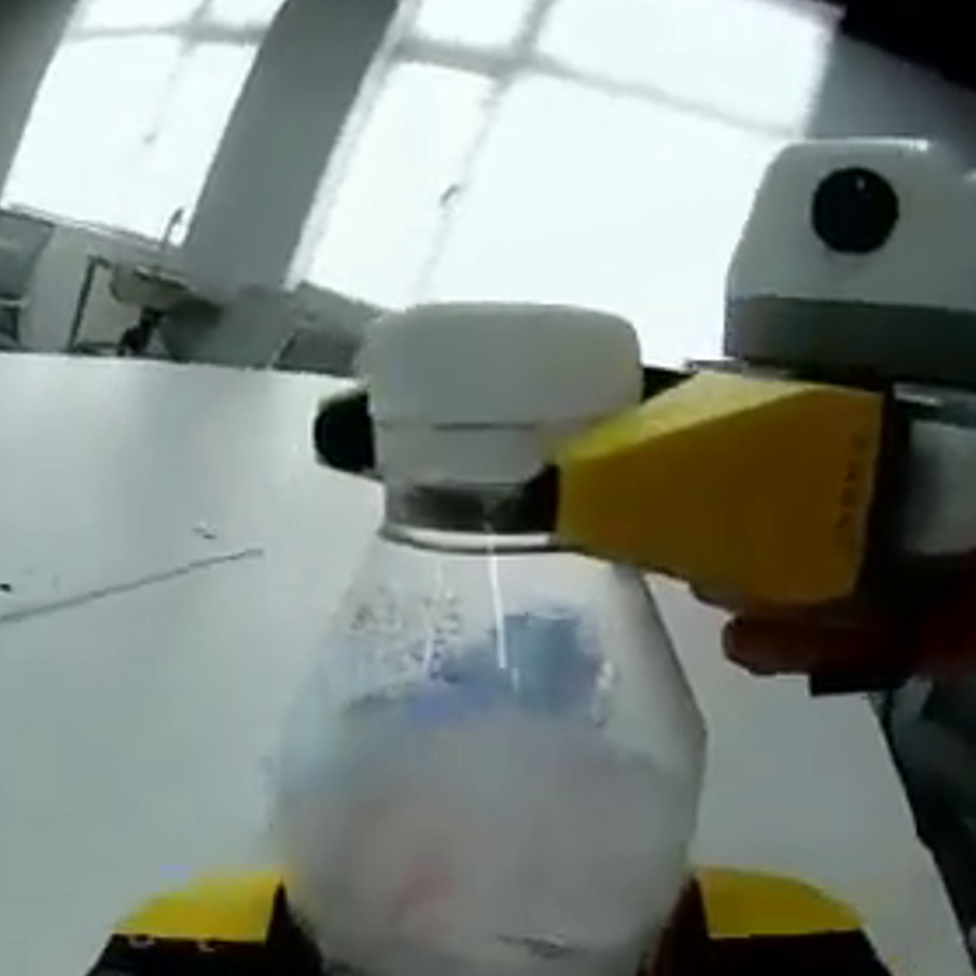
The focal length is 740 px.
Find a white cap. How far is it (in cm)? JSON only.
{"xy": [481, 390], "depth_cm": 7.2}
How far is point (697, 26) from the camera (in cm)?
223.7
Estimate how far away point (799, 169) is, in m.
0.158
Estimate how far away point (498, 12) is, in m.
2.463
